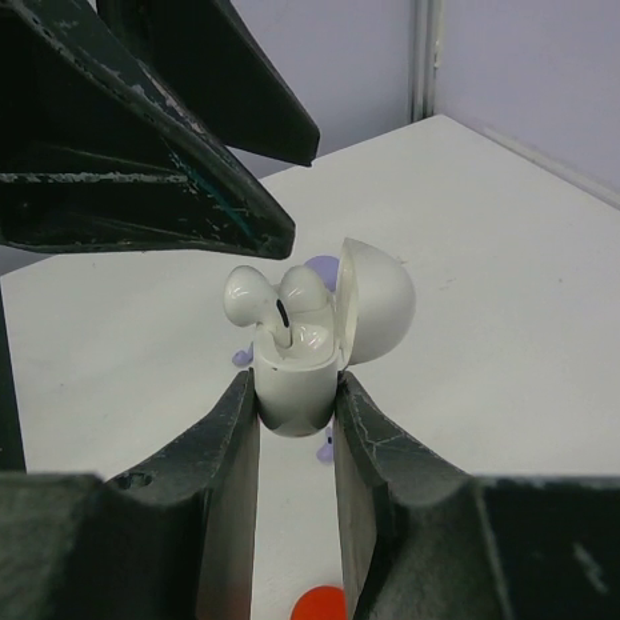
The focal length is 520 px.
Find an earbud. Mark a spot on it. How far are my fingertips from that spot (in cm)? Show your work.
Where the fingertips would meet: pixel (298, 380), depth ≈ 14.9 cm
Earbud: pixel (250, 299), depth ≈ 12.9 cm
Ahead = object depth − fingertip depth = 12.9 − 14.9 = -2.0 cm
Right of the fingertips ≈ -1.2 cm
Down from the fingertips ≈ -2.2 cm
Total distance = √(ahead² + right² + down²) = √((-2.0)² + (-1.2)² + (-2.2)²) = 3.2 cm
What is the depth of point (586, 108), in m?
0.612
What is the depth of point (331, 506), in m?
0.405
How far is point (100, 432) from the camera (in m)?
0.478
